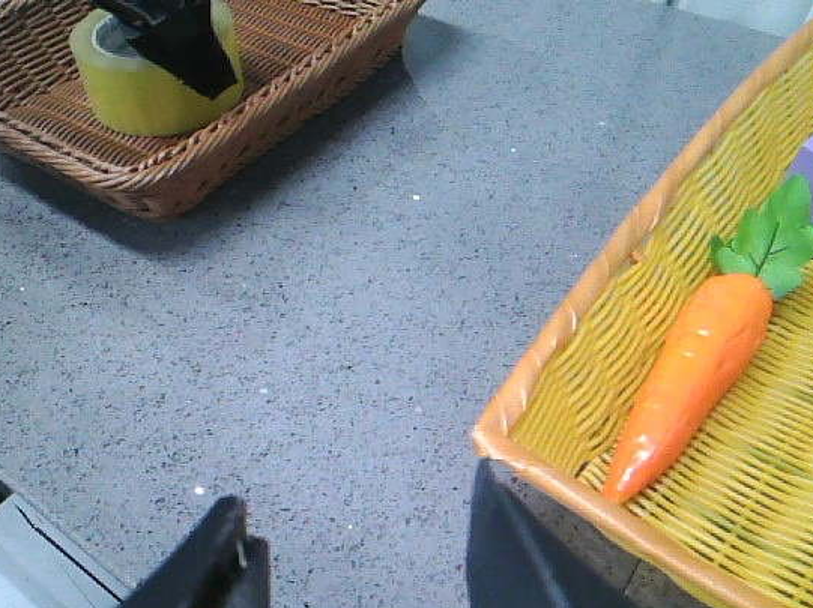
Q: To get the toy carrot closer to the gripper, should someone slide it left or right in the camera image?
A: left
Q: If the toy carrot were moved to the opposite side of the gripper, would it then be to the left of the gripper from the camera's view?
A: yes
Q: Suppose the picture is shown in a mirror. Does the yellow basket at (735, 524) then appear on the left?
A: yes
